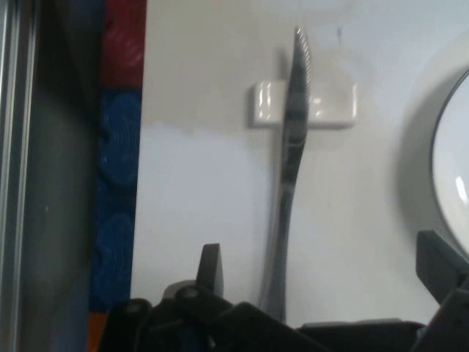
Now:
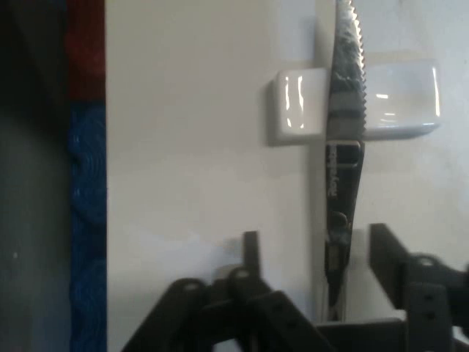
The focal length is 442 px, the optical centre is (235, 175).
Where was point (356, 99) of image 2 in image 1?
[303, 105]
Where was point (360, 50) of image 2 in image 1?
[308, 71]
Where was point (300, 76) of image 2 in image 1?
[270, 84]
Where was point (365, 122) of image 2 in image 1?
[308, 117]
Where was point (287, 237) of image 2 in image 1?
[254, 188]
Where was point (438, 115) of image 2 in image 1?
[353, 116]
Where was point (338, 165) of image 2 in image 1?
[289, 144]
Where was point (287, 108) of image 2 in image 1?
[260, 105]
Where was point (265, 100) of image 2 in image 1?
[247, 99]
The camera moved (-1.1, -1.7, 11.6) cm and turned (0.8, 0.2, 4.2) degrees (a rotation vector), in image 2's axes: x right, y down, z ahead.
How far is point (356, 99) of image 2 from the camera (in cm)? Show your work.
In image 1: (303, 105)
Lens distortion: small
Corrected for the turn = (303, 105) rotated by (-0.8, -0.2, -4.2) degrees = (296, 107)
Shift in x = 296 - 356 = -60 px
Pixels from centre = 296 - 235 = 61 px
Depth = (focal length * move right - pixels from centre * move ahead) / shift = (442 * (-1.1) - 61 * 11.6) / (-60) = (-486.2 - 707.6) / (-60) = -1193.8 / (-60) = 19.9 cm
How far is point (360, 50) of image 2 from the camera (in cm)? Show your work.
In image 1: (308, 71)
Lens distortion: small
Corrected for the turn = (308, 71) rotated by (-0.8, -0.2, -4.2) degrees = (299, 73)
Shift in x = 299 - 360 = -61 px
Pixels from centre = 299 - 235 = 64 px
Depth = (focal length * move right - pixels from centre * move ahead) / shift = (442 * (-1.1) - 64 * 11.6) / (-61) = (-486.2 - 742.4) / (-61) = -1228.6 / (-61) = 20.1 cm
